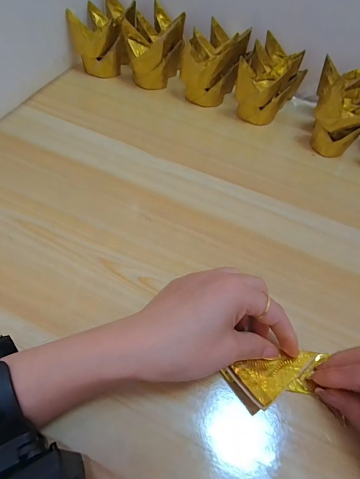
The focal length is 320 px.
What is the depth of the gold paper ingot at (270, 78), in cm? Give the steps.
Endpoints: (280, 45), (239, 118)
Actual size: about 10.6 cm
Size in the image = sqrt((280 - 239)^2 + (118 - 45)^2) = 84 px
Distance = focal length * actual size / size in the image = 320 * 10.6 / 84 = 40.4 cm
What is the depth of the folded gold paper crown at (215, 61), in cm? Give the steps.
Endpoints: (216, 19), (188, 101)
Actual size: about 11.3 cm
Size in the image = sqrt((216 - 188)^2 + (101 - 19)^2) = 87 px
Distance = focal length * actual size / size in the image = 320 * 11.3 / 87 = 41.6 cm
